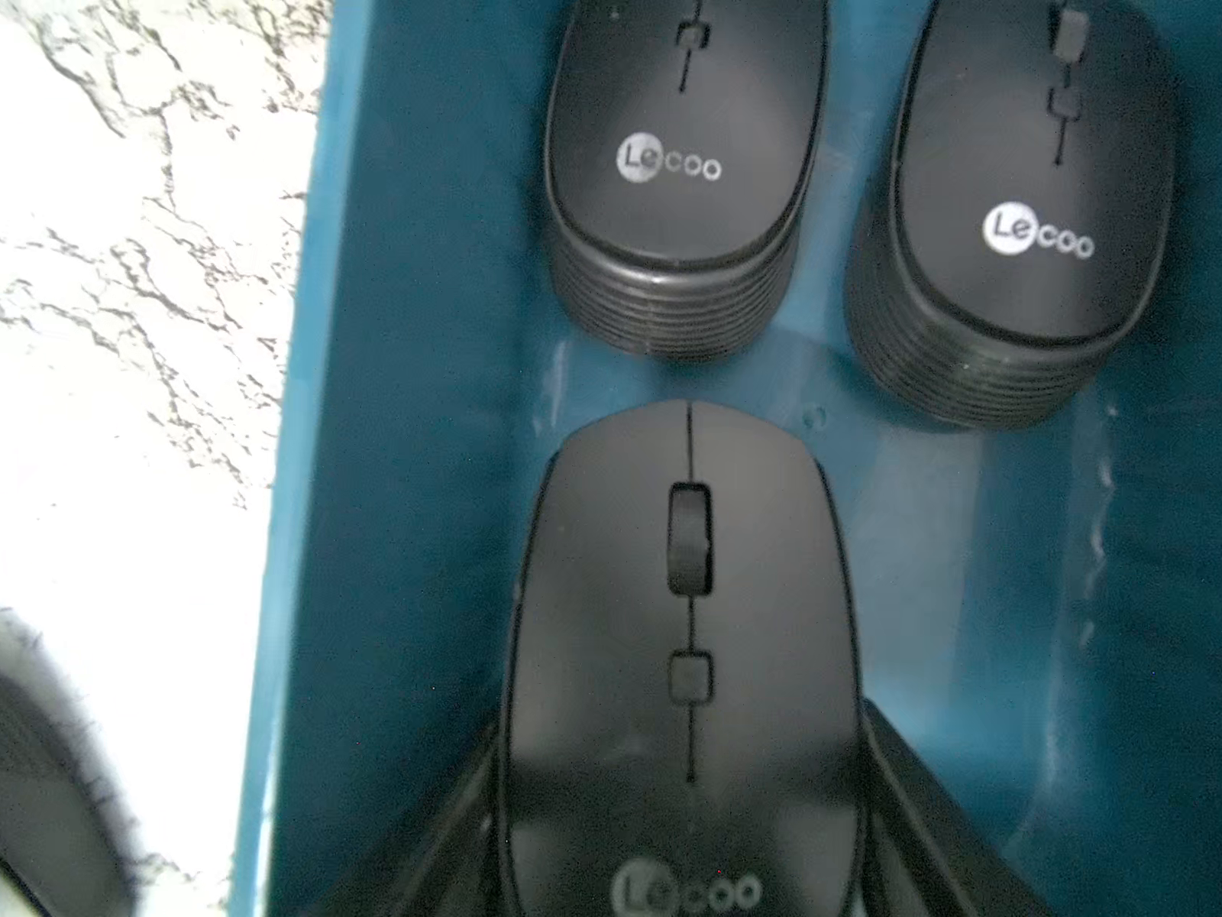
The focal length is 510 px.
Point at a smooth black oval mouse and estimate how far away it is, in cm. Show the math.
Position in the image: (1002, 275)
Endpoints: (886, 171), (1163, 244)
Size in pixels = √((1163 − 886)² + (244 − 171)²) = 286 px
True size ≈ 5.6 cm
Depth = focal length × true size ÷ size in pixels = 510 × 5.6 ÷ 286 = 10.0 cm
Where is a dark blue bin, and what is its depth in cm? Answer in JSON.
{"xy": [1149, 581], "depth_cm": 11.3}
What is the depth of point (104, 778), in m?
0.134
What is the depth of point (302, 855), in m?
0.070
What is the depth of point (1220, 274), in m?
0.105
